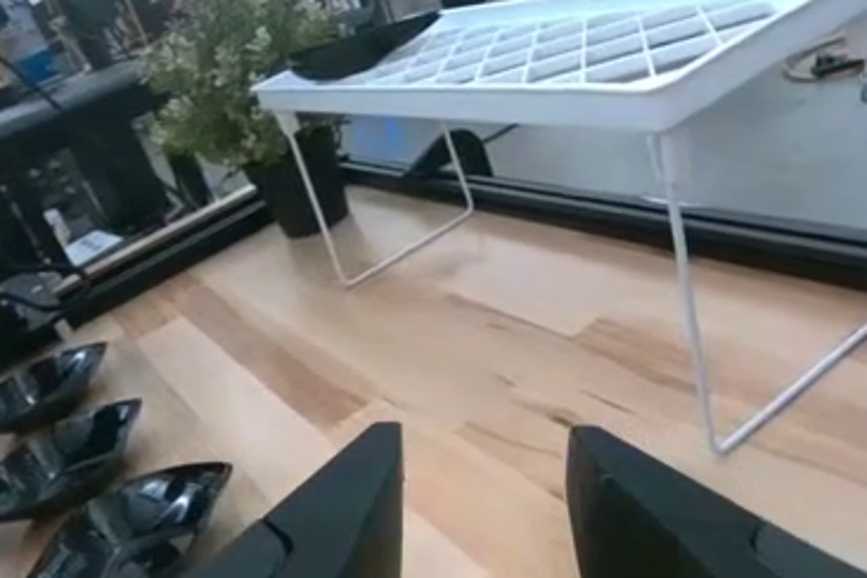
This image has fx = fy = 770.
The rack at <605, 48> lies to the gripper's right.
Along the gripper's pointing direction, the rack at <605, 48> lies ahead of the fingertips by 0.25 meters.
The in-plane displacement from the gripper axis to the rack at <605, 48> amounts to 0.07 meters to the right and 0.05 meters up.
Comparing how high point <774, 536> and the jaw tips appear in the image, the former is lower.
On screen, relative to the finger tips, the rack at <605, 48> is higher.
